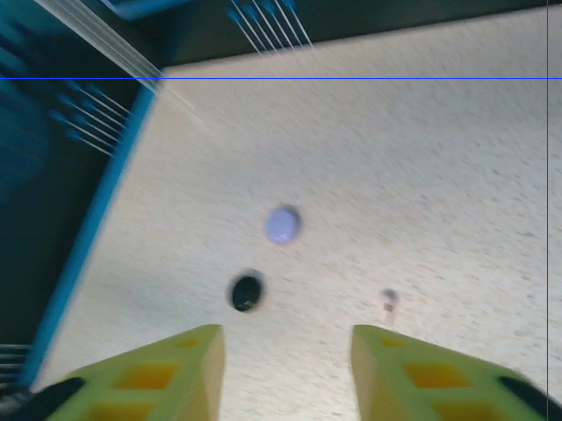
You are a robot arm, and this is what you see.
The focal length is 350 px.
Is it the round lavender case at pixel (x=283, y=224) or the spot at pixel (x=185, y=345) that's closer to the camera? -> spot at pixel (x=185, y=345)
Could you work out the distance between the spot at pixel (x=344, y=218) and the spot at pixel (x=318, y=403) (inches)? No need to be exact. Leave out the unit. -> 9
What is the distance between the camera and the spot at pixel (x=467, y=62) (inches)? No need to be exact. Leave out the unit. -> 17
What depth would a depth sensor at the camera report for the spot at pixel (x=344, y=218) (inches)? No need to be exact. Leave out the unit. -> 17
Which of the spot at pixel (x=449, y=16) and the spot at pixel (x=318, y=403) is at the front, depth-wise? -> spot at pixel (x=318, y=403)
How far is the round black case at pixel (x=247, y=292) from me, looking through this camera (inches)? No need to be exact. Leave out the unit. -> 18
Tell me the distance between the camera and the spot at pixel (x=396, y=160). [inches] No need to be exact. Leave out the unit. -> 17
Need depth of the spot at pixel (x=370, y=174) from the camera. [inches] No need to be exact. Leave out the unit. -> 17
